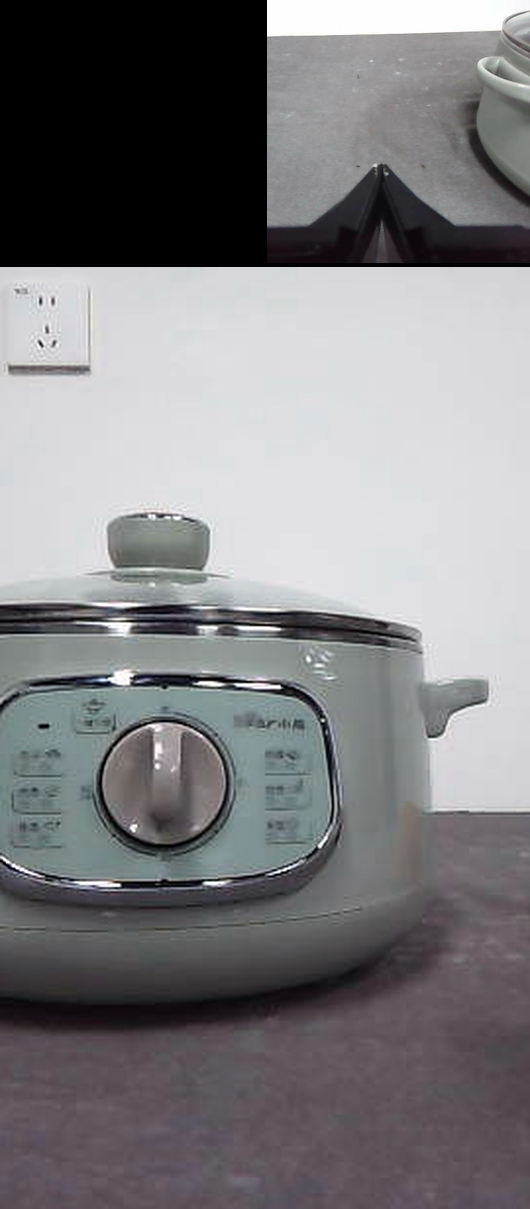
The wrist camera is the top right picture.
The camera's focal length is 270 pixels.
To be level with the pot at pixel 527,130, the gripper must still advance 96 mm.
